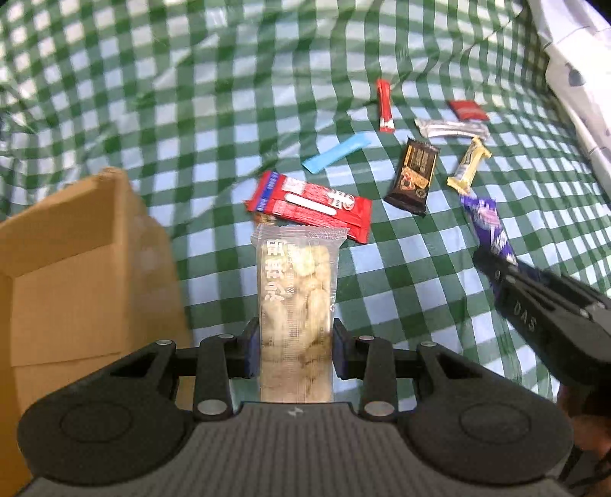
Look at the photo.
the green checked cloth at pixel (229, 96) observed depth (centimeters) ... 35.1
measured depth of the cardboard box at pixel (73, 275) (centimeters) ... 26.0
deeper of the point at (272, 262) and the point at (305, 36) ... point at (305, 36)
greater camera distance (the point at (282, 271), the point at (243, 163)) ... point at (243, 163)
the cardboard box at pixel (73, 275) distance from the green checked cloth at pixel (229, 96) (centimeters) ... 31.7
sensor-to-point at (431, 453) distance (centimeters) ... 4.1
